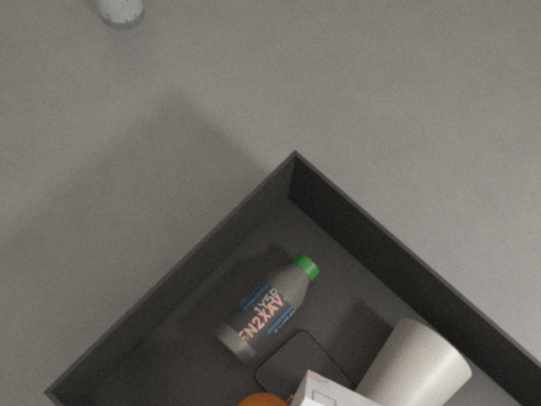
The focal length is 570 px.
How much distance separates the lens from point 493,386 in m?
0.590

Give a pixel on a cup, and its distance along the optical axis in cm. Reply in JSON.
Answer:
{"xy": [414, 372], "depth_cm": 51.4}

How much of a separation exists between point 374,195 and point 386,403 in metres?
0.246

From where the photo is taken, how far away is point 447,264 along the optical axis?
0.638 m

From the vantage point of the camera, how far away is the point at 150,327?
1.890 feet

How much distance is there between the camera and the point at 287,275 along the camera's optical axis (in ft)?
1.902

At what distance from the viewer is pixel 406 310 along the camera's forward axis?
2.018 feet

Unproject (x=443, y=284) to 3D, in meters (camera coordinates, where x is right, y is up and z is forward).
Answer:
(0.157, -0.074, 0.508)

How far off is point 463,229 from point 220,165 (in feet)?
0.964

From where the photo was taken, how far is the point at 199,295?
61.3 cm

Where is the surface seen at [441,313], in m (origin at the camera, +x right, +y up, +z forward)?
(0.172, -0.111, 0.563)

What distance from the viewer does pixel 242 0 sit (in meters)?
0.752

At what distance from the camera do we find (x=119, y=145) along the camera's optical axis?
0.674 meters

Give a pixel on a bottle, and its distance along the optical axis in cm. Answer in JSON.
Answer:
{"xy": [265, 308], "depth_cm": 56.4}

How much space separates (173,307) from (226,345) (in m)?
0.077

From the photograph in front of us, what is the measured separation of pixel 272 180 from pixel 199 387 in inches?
8.83
